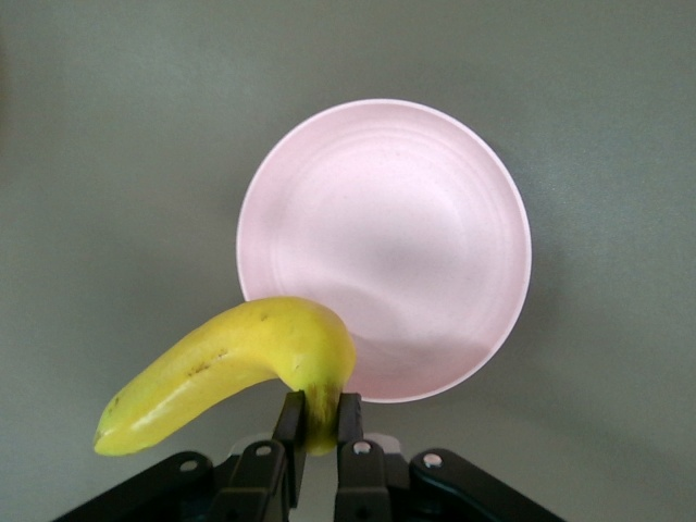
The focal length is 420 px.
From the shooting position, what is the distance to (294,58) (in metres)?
0.304

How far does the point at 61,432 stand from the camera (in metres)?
0.422

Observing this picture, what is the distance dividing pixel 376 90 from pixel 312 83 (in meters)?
0.049

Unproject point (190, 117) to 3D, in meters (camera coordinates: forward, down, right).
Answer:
(0.336, -0.116, -0.128)

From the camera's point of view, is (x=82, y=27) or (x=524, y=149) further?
(x=82, y=27)

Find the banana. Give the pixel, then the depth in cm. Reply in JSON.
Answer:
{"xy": [222, 369], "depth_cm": 18.6}

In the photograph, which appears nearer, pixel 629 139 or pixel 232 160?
pixel 629 139

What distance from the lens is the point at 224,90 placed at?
1.065 feet

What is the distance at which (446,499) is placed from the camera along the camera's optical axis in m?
0.098

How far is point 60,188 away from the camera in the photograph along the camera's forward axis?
0.387 m

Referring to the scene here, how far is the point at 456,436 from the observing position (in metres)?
0.298

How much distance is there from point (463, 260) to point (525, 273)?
4.0 cm

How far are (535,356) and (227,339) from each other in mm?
199

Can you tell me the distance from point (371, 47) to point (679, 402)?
0.299 meters

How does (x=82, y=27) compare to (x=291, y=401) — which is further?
(x=82, y=27)

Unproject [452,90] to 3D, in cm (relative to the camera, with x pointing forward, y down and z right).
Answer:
(27.4, -11.2, 6.7)

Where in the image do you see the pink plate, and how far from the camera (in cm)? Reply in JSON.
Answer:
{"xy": [392, 218], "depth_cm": 28.8}

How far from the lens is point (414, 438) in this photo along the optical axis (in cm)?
30.7

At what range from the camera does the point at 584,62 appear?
0.249 m
